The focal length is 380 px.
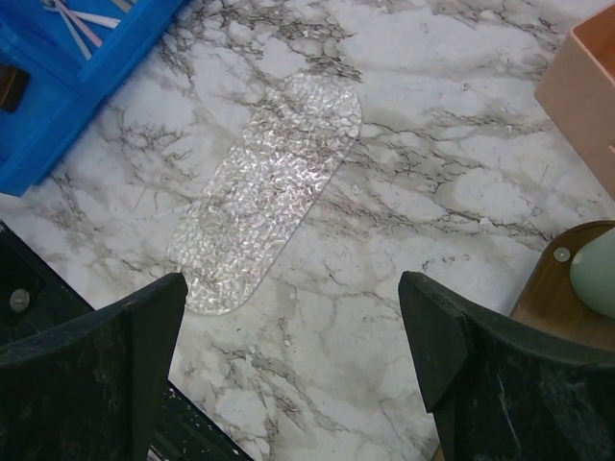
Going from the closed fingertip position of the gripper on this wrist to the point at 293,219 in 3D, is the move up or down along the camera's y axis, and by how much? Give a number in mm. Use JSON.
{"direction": "up", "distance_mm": 31}

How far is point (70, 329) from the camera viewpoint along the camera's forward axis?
8.9 cm

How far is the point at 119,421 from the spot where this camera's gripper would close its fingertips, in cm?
7.5

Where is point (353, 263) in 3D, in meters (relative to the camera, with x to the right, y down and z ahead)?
(0.042, 0.030, 0.366)

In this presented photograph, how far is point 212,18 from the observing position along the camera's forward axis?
458 millimetres

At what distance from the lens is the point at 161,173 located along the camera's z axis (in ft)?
1.448

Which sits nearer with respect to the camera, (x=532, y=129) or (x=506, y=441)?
(x=506, y=441)

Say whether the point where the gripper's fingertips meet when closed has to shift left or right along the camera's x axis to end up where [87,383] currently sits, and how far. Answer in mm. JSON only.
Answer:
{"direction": "left", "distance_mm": 41}

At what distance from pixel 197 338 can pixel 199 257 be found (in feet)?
0.279

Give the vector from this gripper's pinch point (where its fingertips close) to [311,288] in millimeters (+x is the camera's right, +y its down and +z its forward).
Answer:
(9, 37, 223)

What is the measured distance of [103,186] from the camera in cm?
46.2

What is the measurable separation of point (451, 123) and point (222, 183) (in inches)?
9.60

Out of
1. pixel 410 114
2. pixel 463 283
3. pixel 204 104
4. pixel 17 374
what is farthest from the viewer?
pixel 204 104

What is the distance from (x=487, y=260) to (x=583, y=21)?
0.625 ft

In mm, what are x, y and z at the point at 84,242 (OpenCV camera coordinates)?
(-274, 12, 456)

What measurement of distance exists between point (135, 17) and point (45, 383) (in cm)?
46.6

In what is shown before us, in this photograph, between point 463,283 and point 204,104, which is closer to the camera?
point 463,283

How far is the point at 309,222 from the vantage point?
384mm

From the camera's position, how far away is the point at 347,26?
0.408m

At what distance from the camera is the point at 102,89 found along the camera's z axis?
44.7cm

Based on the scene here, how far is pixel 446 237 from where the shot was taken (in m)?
0.347

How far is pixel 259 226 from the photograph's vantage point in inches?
15.63

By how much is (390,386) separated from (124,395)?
288mm

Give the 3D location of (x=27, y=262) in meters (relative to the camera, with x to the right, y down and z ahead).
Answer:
(-0.356, 0.038, 0.471)

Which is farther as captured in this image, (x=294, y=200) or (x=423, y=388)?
(x=294, y=200)

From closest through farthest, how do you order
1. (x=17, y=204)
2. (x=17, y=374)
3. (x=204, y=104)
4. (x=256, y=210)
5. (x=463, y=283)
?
(x=17, y=374) < (x=463, y=283) < (x=256, y=210) < (x=204, y=104) < (x=17, y=204)

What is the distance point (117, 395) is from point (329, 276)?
0.285 metres
